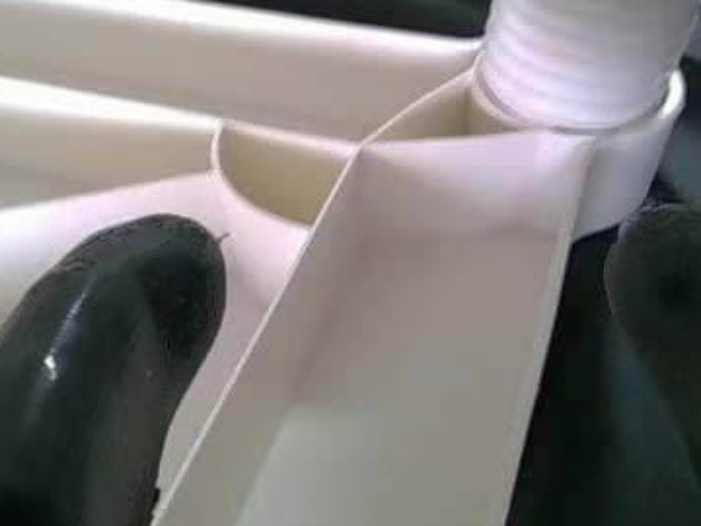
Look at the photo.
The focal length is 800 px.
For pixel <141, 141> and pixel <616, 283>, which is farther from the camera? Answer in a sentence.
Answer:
It would be pixel <141, 141>.
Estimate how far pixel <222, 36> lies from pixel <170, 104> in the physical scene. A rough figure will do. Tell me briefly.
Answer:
Approximately 1 inch.
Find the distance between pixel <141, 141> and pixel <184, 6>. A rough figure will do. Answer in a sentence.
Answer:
It's about 2 inches.
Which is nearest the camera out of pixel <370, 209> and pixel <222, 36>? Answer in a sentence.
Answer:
Pixel <370, 209> is closer.
